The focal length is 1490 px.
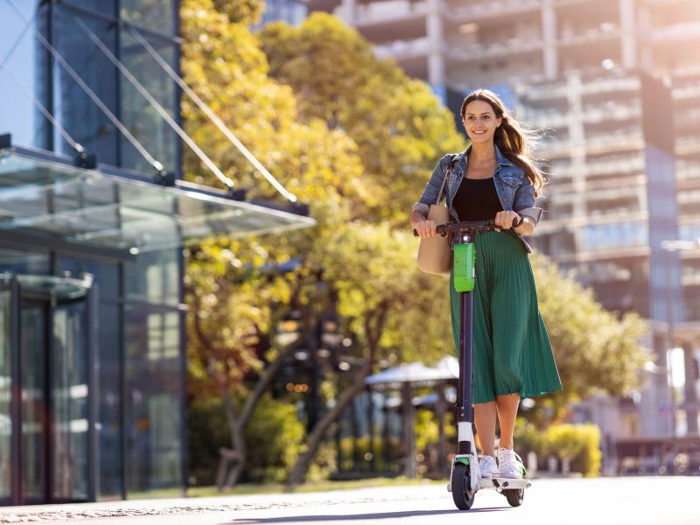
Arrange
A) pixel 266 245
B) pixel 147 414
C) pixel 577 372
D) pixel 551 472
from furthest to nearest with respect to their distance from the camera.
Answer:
pixel 551 472 → pixel 577 372 → pixel 266 245 → pixel 147 414

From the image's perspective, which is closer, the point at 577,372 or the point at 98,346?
the point at 98,346

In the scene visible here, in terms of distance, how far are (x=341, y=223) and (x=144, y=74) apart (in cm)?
739

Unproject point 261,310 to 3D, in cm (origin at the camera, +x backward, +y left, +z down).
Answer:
(-3120, 186, 100)

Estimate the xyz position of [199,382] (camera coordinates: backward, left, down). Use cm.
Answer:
(-3631, 366, 294)

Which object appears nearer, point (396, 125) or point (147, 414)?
point (147, 414)

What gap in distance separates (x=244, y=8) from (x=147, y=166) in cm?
1067

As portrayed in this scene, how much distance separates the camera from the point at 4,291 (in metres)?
15.4

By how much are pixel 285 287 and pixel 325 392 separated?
13.4m

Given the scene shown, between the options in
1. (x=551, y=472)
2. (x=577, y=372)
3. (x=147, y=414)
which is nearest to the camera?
(x=147, y=414)

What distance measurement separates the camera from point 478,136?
682 cm

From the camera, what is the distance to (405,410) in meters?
33.3

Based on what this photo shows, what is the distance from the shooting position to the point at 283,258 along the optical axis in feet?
80.8

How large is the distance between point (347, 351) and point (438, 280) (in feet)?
40.7

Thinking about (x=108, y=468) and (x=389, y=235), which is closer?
(x=108, y=468)

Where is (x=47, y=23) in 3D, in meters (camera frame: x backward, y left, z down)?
(-17.67, 3.59, -2.84)

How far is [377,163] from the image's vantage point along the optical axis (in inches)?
1442

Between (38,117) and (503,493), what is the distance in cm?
1151

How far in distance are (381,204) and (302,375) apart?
7825 mm

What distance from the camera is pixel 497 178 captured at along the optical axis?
6.80 metres

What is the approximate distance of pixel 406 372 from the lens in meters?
32.4

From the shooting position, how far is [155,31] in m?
19.8

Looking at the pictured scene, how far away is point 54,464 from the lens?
53.6 feet
